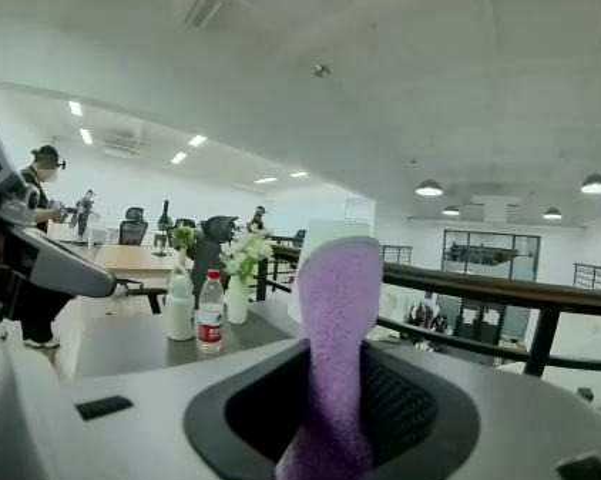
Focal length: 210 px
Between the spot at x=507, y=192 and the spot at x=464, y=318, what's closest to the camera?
spot at x=507, y=192
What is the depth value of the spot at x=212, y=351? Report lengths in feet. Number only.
1.8
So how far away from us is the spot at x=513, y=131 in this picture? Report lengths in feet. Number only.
7.9
